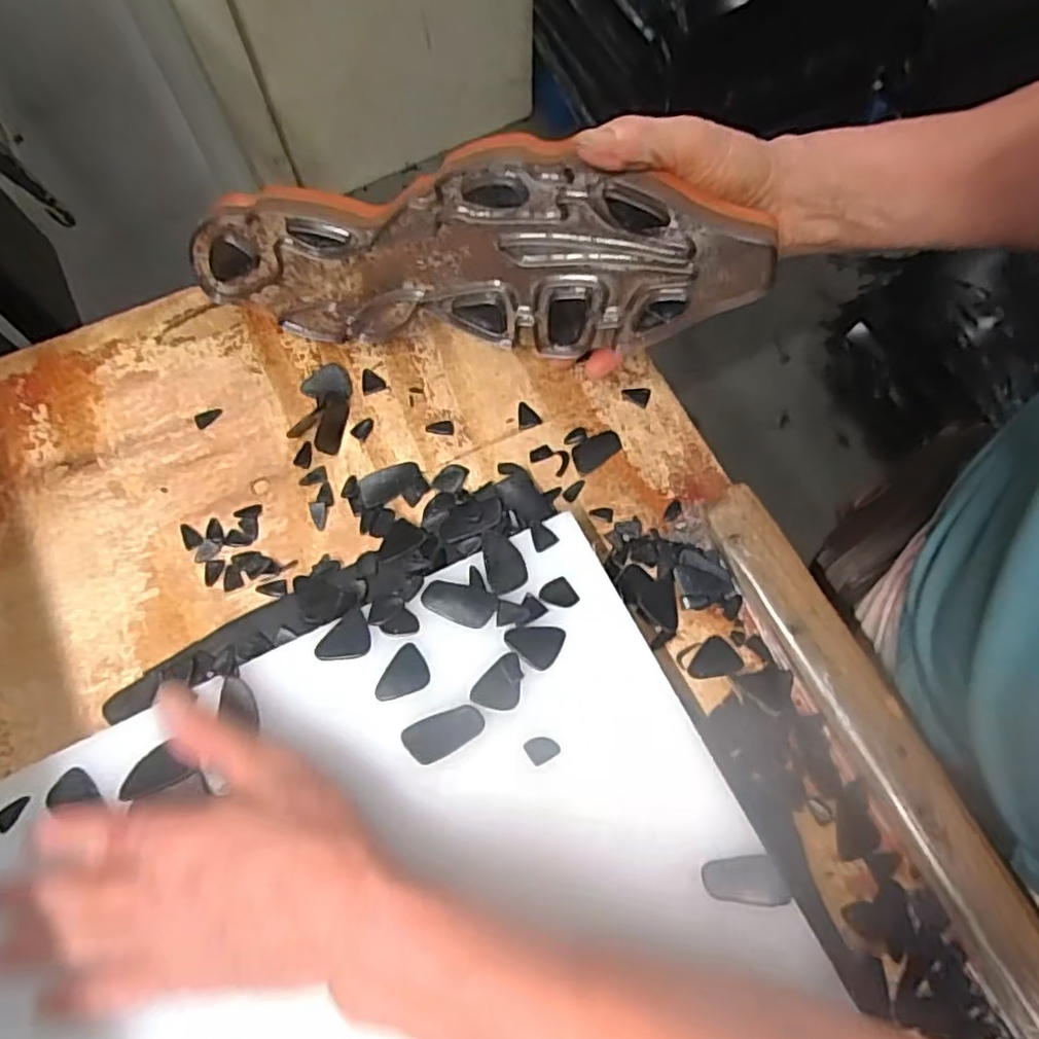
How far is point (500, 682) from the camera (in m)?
0.350
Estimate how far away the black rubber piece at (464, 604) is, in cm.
36.5
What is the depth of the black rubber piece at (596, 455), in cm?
43.4
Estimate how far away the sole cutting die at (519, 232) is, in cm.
38.5
